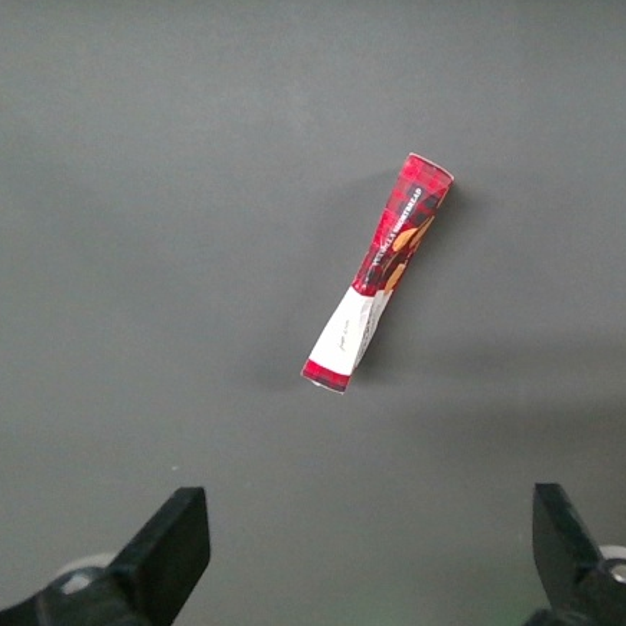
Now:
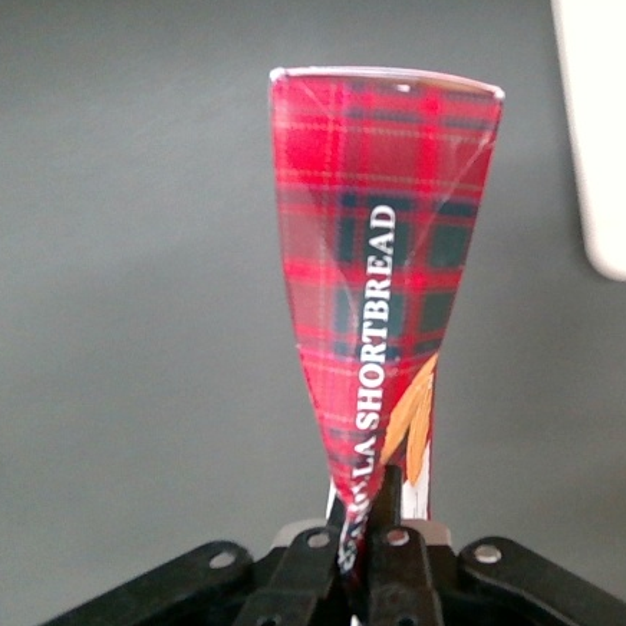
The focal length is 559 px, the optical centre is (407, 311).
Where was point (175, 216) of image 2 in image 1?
[373, 93]
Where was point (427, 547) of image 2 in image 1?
on the gripper
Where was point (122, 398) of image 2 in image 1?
[287, 236]
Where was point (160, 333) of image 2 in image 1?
[333, 187]
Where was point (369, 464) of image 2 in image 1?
moved
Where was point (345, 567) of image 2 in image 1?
on the gripper
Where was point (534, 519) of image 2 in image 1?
[597, 417]
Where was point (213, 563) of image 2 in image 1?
on the gripper
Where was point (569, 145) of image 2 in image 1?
out of view
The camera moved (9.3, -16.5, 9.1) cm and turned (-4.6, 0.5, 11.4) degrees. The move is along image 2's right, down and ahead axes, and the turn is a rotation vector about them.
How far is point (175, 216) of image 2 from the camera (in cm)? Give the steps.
Same point in image 1: (373, 93)
Lens distortion: small
Corrected for the turn = (373, 93) rotated by (4.6, -0.5, -11.4) degrees = (318, 52)
Parallax in y = 52 − 216 = -164 px
Pixels from centre = 52 − 311 = -259 px
Depth = (focal length × move down − pixels from centre × move ahead) ÷ parallax = (559 × (-16.5) − (-259) × 9.1) ÷ (-164) = (-9223.5 − (-2356.9)) ÷ (-164) = -6866.6 ÷ (-164) = 41.9 cm
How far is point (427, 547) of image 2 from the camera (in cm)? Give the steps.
Same point in image 1: it moves with the camera, so can't triangulate
Estimated depth ≈ 11.6 cm
